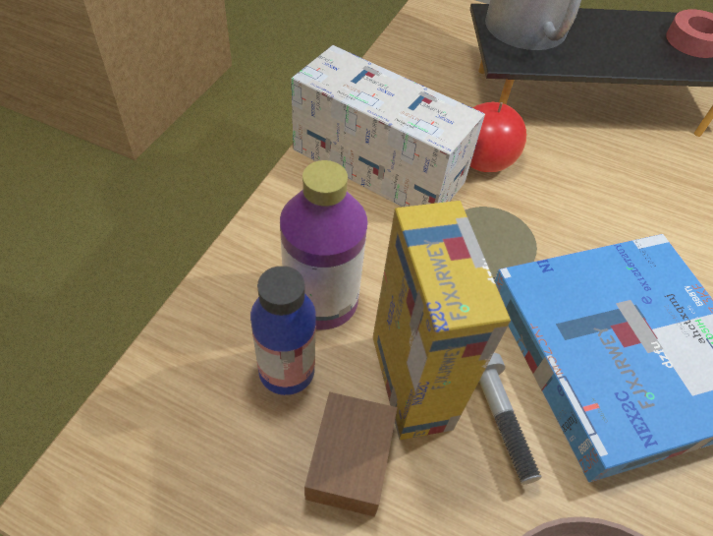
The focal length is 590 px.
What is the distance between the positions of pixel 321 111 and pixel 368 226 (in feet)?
0.380

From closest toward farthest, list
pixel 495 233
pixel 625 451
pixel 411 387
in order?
pixel 411 387 → pixel 625 451 → pixel 495 233

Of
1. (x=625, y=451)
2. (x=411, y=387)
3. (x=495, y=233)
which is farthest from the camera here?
(x=495, y=233)

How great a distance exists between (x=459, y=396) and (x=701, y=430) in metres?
0.185

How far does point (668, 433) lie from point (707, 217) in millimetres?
274

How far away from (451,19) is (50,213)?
1.013 metres

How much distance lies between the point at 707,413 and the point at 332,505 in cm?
28.1

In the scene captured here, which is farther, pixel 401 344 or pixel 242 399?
pixel 242 399

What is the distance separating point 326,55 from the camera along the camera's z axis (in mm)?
574

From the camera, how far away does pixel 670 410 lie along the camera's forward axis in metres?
0.437

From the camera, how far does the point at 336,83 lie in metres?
0.550

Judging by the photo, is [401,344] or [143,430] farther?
[143,430]

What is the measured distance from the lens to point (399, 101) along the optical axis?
54.0cm

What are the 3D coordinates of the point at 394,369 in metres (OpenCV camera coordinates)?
(0.027, 0.073, 0.428)

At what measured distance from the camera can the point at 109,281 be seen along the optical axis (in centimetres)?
124.7

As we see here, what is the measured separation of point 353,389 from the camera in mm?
465

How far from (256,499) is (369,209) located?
0.940ft

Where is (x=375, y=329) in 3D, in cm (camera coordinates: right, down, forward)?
(1.5, 5.0, 47.6)

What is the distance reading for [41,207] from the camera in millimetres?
1356

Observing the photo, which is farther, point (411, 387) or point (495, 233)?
point (495, 233)

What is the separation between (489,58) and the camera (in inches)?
23.85

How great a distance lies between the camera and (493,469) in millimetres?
435

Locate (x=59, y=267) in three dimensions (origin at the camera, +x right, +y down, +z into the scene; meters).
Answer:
(-0.635, -0.002, 1.261)
